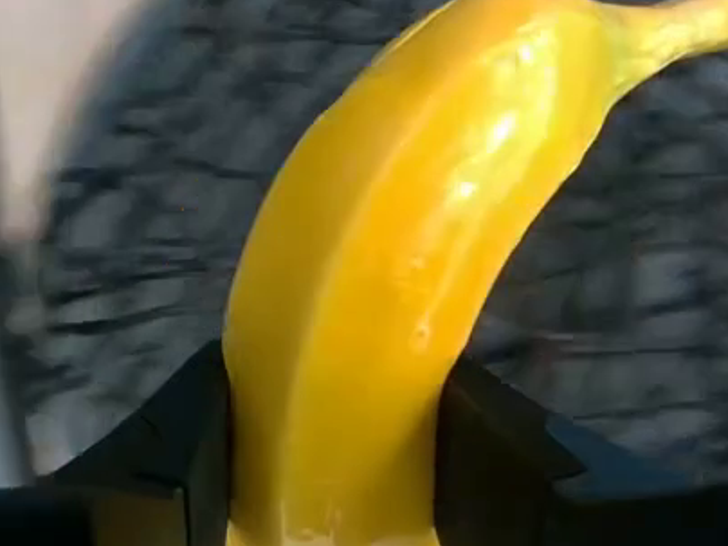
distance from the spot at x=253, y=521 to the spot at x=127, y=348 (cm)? 17.5cm.
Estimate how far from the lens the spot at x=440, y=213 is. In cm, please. 8.3cm.
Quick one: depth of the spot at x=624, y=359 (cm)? 25.1cm.
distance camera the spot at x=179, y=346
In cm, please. 23.9cm.
